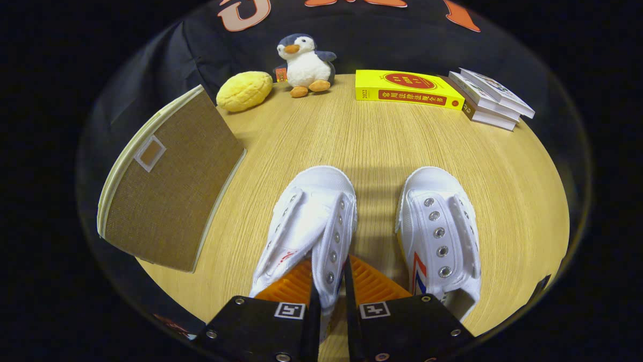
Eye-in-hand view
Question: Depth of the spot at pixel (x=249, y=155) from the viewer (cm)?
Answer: Roughly 31.1cm.

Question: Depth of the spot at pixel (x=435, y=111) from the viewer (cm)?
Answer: Roughly 29.4cm.

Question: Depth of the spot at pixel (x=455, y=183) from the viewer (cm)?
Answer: Roughly 14.6cm.

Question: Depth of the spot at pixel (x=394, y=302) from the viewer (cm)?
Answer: Roughly 5.9cm.

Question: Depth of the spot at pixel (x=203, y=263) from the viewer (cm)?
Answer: Roughly 19.3cm.

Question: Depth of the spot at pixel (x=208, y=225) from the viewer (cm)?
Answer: Roughly 23.0cm.

